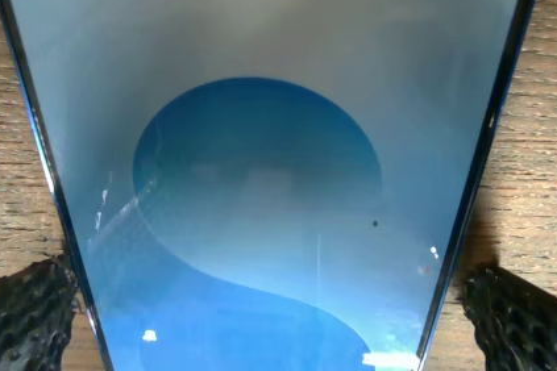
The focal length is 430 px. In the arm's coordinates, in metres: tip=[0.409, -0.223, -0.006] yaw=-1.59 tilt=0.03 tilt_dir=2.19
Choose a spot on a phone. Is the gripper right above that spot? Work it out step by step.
Phone: pixel (264, 42)
Spot straight below the gripper: (276, 286)
Offset right in the image ≈ -0.002 m
Offset up in the image ≈ 0.055 m
Image right, in the arm's axes = (cos(yaw), sin(yaw)) = (cos(-1.59), sin(-1.59)) = (-0.019, -1.000)
Image up, in the arm's axes = (-sin(yaw), cos(yaw)) = (1.000, -0.019)
Move = offset right × image right + offset up × image up = -0.002 × (-0.019, -1.000) + 0.055 × (1.000, -0.019) = (0.055, 0.001) m
New position = tip + move = (0.409, -0.223) + (0.055, 0.001) = (0.464, -0.222) m
Distance to move = √(0.055² + 0.001²) = 0.055 m
Lined up (within 0.02 m)? 0.055 ≥ 0.02, so no
